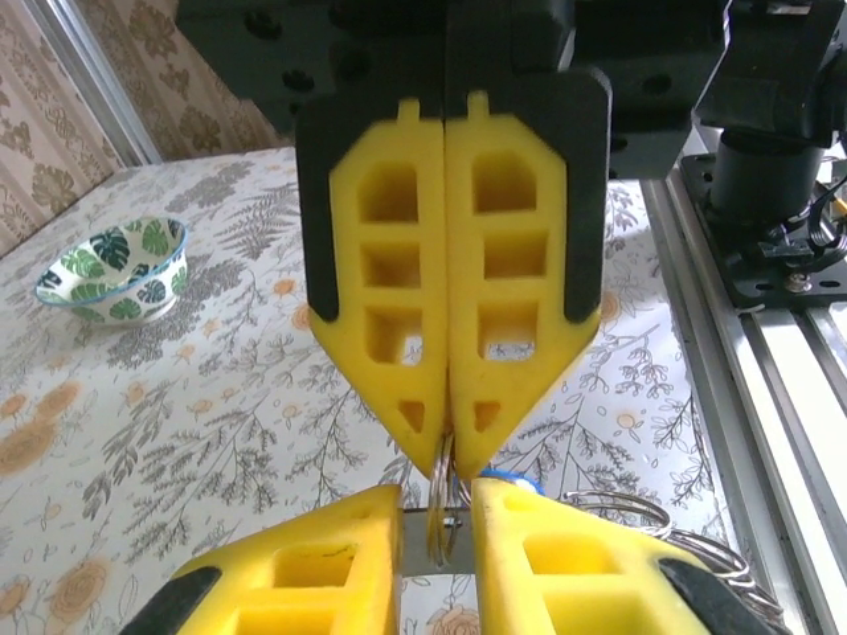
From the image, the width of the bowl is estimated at 119mm.
